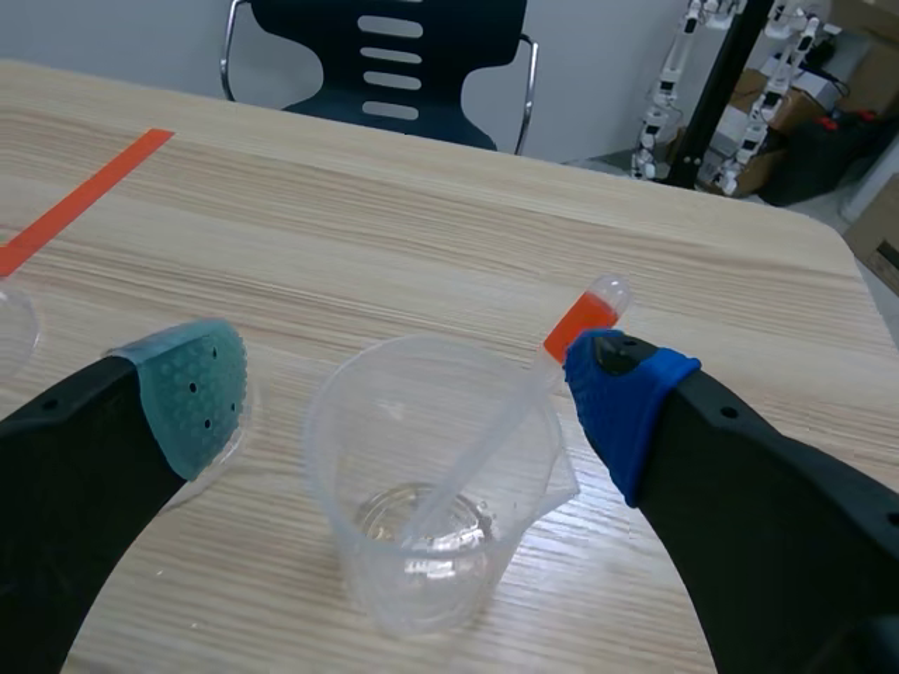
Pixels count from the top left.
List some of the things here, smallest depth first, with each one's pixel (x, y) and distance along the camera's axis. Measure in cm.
plastic dropper: [606, 301], 15.3 cm
orange tape strip: [590, 311], 15.5 cm
clear plastic cup: [231, 454], 25.1 cm
clear plastic cup: [18, 323], 28.8 cm
orange tape strip: [21, 247], 32.5 cm
black chair: [402, 66], 99.8 cm
cardboard box: [798, 107], 157.7 cm

